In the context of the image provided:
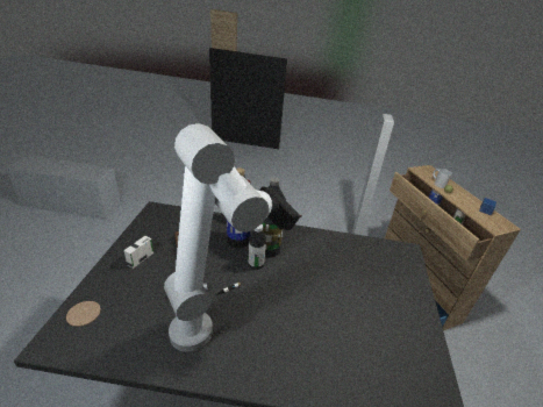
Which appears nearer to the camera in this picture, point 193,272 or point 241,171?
point 193,272

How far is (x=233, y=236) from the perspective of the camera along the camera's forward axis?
4.210 feet

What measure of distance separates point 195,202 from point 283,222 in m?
0.217

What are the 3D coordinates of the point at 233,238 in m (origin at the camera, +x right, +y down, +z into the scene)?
(-0.139, 0.133, 1.289)

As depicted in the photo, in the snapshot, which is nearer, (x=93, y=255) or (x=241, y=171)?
(x=241, y=171)

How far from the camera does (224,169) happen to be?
699 mm

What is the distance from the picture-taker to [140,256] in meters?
1.207

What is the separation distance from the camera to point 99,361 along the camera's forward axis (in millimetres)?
930

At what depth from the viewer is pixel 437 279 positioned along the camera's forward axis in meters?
1.928

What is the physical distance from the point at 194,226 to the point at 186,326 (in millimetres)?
328

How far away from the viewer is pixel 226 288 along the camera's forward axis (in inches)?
44.56

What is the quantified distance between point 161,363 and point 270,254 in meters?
0.499

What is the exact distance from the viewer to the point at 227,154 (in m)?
0.683

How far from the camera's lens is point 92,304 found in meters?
1.069

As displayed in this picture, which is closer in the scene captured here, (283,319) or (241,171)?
(283,319)

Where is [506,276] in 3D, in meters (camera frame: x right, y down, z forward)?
(1.710, 0.532, 2.387)

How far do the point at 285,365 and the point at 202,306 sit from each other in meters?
0.282
